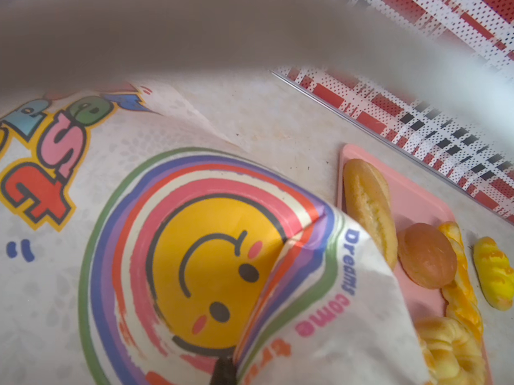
I'd like to know the width of the round brown bun near (427,254).
Answer: It measures about 0.078 meters.
What's the spatial distance between the pink tray near (416,206) and the yellow loaf near (496,273)?
Answer: roughly 0.165 meters
Depth to the round brown bun near (427,254), please.
Answer: The camera is 0.395 meters from the round brown bun near (427,254).
